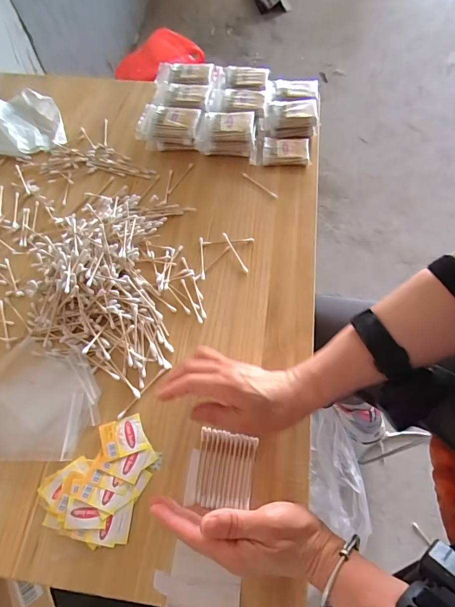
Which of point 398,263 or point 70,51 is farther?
point 70,51

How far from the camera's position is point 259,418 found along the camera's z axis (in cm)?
34.7

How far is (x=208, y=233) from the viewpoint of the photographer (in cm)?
53.8

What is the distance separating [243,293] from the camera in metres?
0.492

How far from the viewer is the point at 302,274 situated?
1.690 ft

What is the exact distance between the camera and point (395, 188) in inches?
49.44

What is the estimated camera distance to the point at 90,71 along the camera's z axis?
1434mm

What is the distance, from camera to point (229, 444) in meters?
0.397

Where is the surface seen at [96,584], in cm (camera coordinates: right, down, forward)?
(-12.1, 25.8, 34.2)

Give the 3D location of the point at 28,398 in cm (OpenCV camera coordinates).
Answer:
(-22.3, 10.6, 41.6)

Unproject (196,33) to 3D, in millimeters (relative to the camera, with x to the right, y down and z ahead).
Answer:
(-131, -1152, 1590)

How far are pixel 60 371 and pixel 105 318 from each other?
80mm

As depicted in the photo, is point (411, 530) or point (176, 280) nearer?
point (176, 280)

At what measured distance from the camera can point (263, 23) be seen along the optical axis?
4.676 ft

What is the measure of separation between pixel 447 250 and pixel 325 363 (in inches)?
40.51

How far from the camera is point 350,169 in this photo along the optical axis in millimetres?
1279

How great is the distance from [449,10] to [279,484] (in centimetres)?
188.9

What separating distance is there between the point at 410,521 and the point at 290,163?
0.833 m

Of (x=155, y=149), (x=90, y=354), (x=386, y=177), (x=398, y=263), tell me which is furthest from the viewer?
(x=386, y=177)

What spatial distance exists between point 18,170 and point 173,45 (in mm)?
814

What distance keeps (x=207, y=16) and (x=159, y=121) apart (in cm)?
125.4

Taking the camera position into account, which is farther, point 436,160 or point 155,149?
point 436,160

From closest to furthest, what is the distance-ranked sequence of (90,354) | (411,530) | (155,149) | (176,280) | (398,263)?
(90,354)
(176,280)
(155,149)
(411,530)
(398,263)
